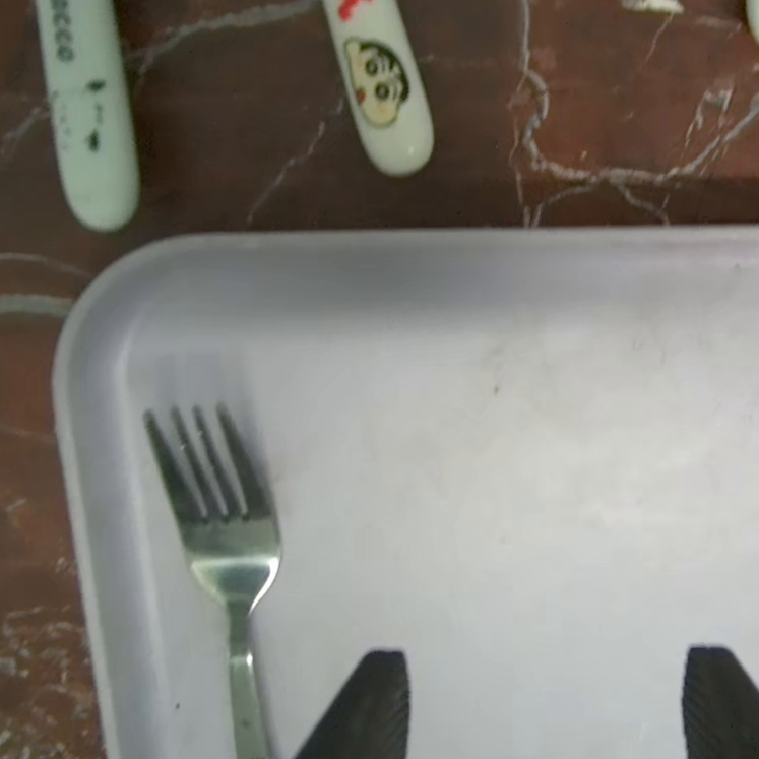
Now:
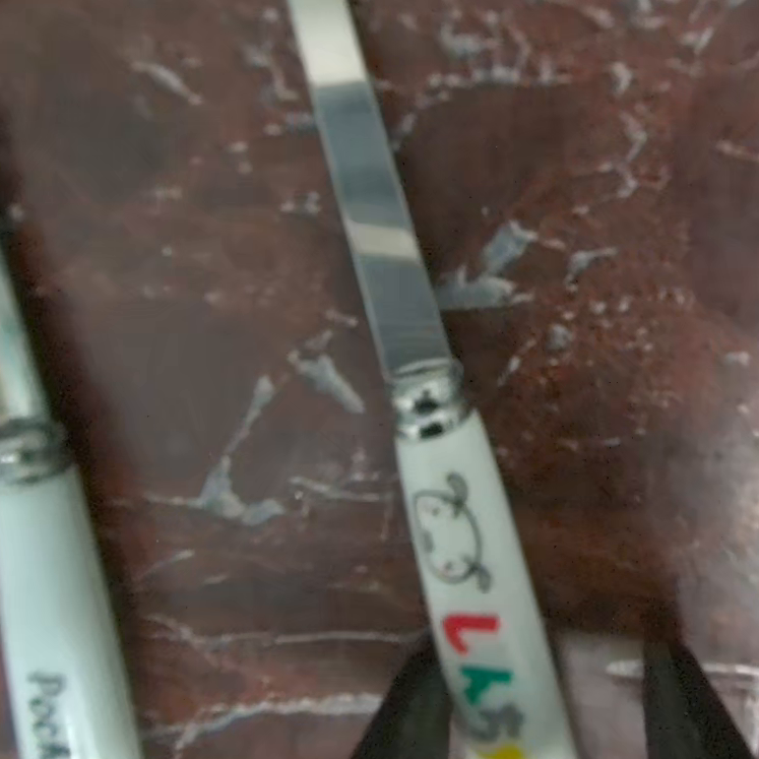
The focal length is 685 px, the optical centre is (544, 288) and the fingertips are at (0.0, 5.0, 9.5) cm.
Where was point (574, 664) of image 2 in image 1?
out of view
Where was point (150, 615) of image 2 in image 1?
out of view
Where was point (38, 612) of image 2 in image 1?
out of view
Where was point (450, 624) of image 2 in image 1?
out of view
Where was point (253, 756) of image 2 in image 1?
[195, 73]
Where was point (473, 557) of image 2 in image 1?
out of view
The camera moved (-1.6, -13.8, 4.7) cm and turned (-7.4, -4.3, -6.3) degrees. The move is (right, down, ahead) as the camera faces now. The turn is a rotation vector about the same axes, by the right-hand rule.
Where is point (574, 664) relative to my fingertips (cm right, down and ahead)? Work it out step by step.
Same point in image 1: out of view, so can't triangulate
Estimated depth ≈ 9.6 cm
Right of the camera ≈ 0.4 cm
Down from the camera ≈ 4.9 cm
From the fingertips = (right, down, depth) - fingertips = (0.4, 4.9, 9.6) - (0.0, 5.0, 9.5) = (0.4, -0.1, 0.1) cm
Between the fingers? yes
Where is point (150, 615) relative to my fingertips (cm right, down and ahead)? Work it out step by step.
Same point in image 1: out of view, so can't triangulate
Estimated depth ≈ 9.6 cm
Right of the camera ≈ -5.5 cm
Down from the camera ≈ 4.3 cm
From the fingertips = (right, down, depth) - fingertips = (-5.5, 4.3, 9.6) - (0.0, 5.0, 9.5) = (-5.5, -0.7, 0.1) cm
Between the fingers? no
